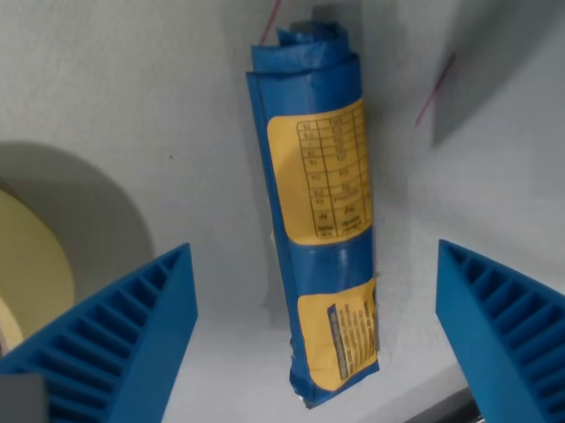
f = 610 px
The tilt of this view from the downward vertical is 24 degrees.
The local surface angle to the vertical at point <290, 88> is 68 degrees.
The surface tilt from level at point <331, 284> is 1 degree.
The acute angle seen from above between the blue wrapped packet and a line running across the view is 83 degrees.
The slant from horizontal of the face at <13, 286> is 89 degrees.
